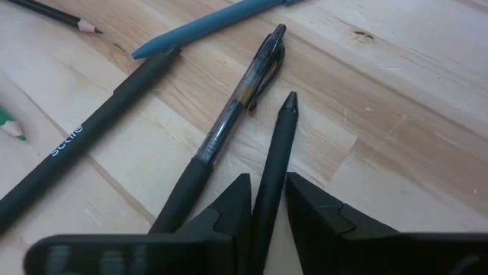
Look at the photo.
If this picture were projected onto a screen, which side would the matte black pen at <92, 132> be on for the audience in front: right or left? Answer: left
If you subtract the horizontal image position of the matte black pen at <92, 132> from that of the slim black pen at <280, 141>, measured from the left edge, is the result positive? Answer: yes
Suppose the picture is drawn on a screen starting at its bottom row. Which shows up first, the slim black pen at <280, 141> or the blue pen at <217, 21>? Answer: the slim black pen
